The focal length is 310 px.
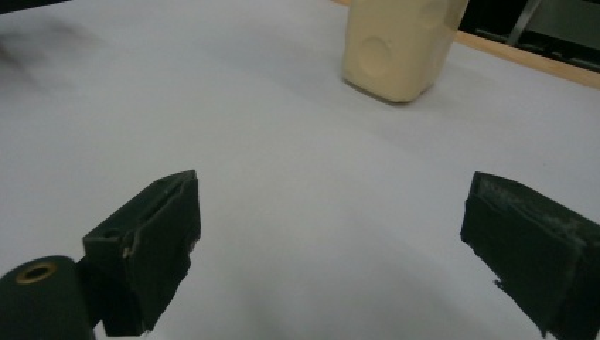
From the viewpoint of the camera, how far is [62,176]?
21.6cm

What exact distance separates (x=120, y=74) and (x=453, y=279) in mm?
341

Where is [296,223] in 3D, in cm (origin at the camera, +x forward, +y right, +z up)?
(19.7, -0.2, -3.4)

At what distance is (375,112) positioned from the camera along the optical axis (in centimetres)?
28.0

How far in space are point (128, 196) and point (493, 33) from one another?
6.526 feet

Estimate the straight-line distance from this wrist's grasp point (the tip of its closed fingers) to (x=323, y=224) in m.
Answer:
0.090

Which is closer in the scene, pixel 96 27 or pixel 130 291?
pixel 130 291

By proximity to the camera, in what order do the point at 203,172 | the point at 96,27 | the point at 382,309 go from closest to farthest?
the point at 382,309 < the point at 203,172 < the point at 96,27

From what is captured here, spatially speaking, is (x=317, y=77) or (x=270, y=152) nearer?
(x=270, y=152)

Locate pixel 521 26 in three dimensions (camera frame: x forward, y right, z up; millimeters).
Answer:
(1353, 984, 636)

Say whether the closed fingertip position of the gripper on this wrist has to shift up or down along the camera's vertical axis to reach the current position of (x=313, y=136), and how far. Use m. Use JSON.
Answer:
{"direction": "up", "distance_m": 0.034}

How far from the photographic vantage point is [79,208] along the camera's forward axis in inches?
7.81

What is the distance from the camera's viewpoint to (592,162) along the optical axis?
0.801 ft

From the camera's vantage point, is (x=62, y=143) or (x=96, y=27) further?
(x=96, y=27)

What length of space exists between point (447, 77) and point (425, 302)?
25.5 centimetres

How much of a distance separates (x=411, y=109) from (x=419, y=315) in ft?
0.611

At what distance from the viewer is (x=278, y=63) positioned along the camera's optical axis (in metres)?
0.335

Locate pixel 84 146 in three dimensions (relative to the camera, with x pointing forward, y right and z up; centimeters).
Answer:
(23.7, -16.7, 1.8)

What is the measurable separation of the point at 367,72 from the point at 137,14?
0.329 m

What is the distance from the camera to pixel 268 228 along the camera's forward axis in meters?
0.194

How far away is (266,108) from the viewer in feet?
0.915

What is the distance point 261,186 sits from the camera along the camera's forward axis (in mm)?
217

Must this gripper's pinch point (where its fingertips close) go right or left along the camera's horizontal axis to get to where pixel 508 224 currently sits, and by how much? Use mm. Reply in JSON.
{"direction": "right", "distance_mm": 40}

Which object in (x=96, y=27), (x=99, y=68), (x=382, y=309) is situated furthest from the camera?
(x=96, y=27)

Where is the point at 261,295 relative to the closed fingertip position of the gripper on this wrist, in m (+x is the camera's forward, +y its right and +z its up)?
(0.053, -0.029, -0.061)

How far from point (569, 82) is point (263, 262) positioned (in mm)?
380

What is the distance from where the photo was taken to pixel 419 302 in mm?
165
